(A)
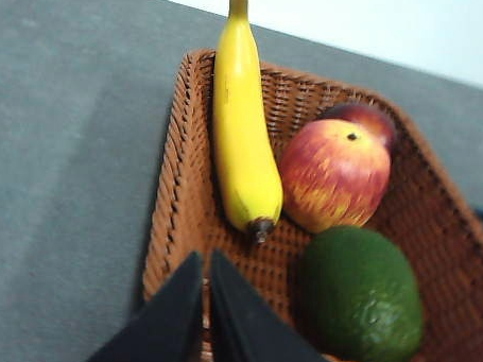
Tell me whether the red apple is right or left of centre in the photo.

right

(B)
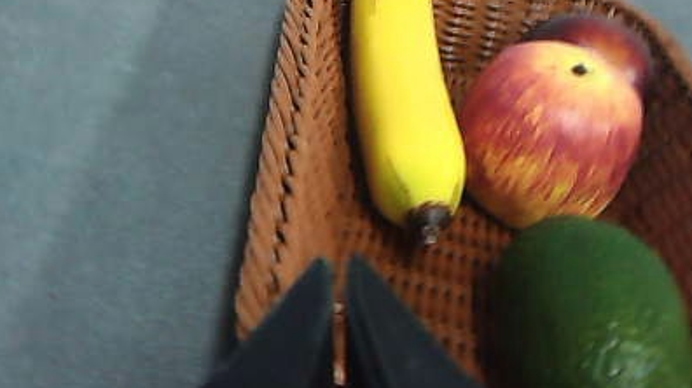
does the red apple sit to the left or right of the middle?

right

